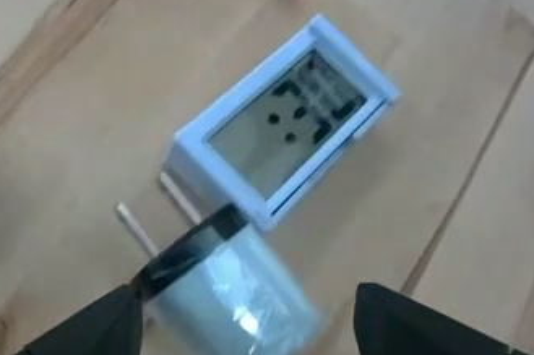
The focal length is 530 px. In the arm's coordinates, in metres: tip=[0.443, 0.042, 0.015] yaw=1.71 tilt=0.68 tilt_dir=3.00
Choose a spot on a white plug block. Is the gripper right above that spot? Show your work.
White plug block: at (232, 303)
Going straight down, the gripper lands at: (252, 302)
Gap right in the image ≈ -0.004 m
Gap up in the image ≈ 0.000 m
Image right, in the arm's axes = (cos(yaw), sin(yaw)) = (cos(1.71), sin(1.71)) = (-0.139, 0.990)
Image up, in the arm's axes = (-sin(yaw), cos(yaw)) = (-0.990, -0.139)
Move = gap right * image right + gap up * image up = -0.004 * (-0.139, 0.990) + 0.000 * (-0.990, -0.139) = (0.001, -0.004) m
Goal = tip + move = (0.443, 0.042) + (0.001, -0.004) = (0.444, 0.038) m
Length of the move = sqrt(0.001^2 + (-0.004)^2) = 0.004 m
Lined up (within 0.02 m)? 0.004 < 0.02, so yes
